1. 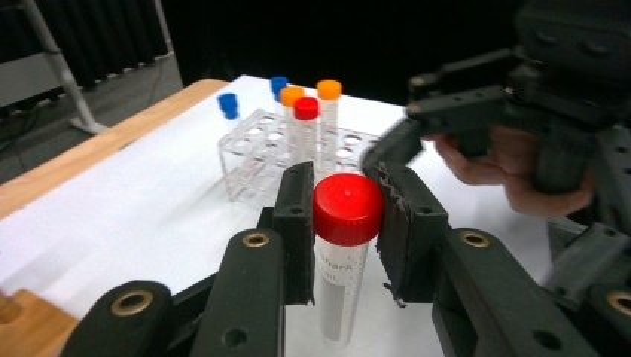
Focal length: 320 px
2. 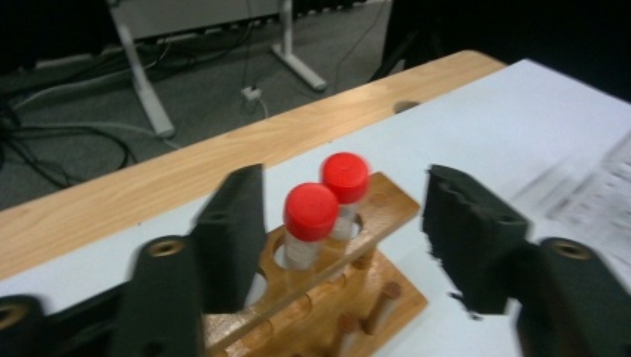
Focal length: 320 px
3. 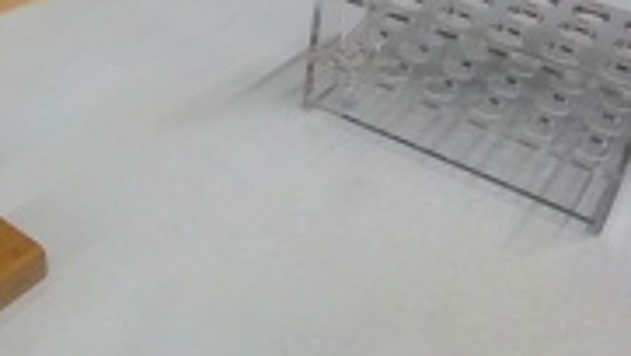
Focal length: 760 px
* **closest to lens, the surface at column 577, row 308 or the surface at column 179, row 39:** the surface at column 577, row 308
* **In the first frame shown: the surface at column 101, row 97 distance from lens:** 74.1 in
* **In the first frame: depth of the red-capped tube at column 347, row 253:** 3.6 in
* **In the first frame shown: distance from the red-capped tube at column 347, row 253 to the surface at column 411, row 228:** 1.0 in
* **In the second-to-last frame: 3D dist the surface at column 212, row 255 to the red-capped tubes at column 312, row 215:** 1.9 in
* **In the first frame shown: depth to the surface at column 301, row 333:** 9.3 in
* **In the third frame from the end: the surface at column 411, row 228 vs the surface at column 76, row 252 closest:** the surface at column 411, row 228
